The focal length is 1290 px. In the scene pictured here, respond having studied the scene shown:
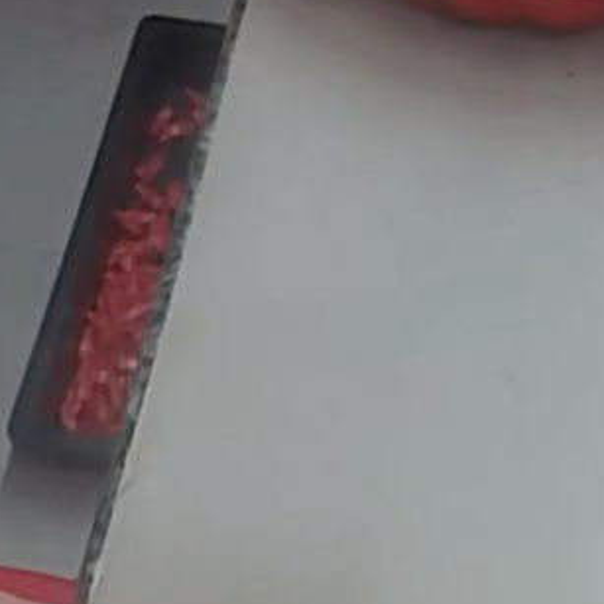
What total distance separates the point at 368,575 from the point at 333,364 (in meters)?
0.061

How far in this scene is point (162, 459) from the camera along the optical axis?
34.5 centimetres

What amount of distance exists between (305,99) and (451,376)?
0.106 metres

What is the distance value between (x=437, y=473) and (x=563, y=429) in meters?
0.038

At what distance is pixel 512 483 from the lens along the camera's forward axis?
0.349 meters

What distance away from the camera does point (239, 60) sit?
0.416 m

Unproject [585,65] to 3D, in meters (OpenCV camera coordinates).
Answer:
(0.094, -0.079, 0.421)

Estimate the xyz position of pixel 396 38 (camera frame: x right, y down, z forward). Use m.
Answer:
(0.031, -0.087, 0.422)

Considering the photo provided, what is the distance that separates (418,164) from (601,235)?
0.061 metres

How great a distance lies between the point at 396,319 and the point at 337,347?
2.0 cm

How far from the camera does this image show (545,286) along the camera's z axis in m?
0.377

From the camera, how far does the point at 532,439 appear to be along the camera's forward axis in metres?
0.356

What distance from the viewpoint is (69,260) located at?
3.867ft

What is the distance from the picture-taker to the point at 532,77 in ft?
1.368

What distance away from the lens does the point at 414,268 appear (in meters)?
0.382

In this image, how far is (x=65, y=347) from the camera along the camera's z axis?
1.137 metres

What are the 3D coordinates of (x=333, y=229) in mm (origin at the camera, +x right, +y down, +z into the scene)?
(10, -22, 387)

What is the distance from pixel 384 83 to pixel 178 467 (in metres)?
0.146
